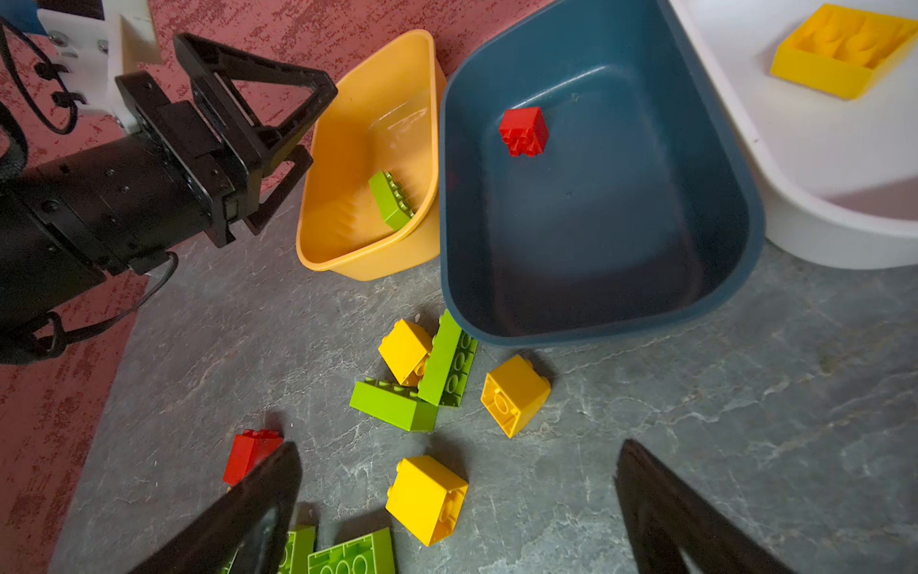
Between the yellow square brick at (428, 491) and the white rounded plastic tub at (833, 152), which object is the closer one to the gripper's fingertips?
the yellow square brick
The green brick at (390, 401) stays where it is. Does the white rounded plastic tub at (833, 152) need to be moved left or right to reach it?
left
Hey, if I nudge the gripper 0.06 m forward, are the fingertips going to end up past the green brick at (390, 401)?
no
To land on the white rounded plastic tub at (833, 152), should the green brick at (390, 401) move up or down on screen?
up
